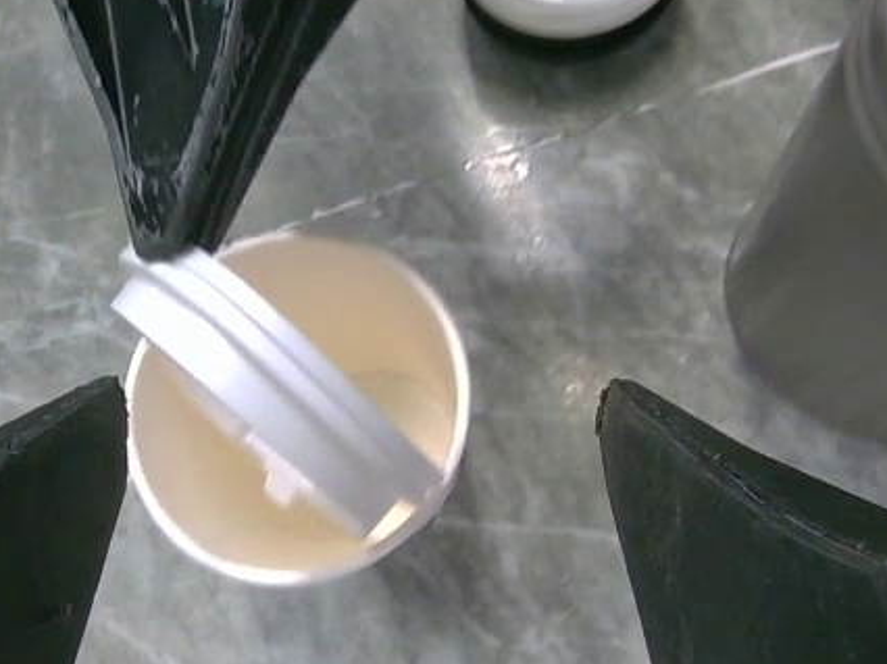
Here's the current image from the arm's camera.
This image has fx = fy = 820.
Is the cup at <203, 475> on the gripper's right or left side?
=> Left
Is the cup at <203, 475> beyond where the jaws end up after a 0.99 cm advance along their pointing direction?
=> Yes
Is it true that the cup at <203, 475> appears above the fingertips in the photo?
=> No
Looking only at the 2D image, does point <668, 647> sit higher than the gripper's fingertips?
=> No
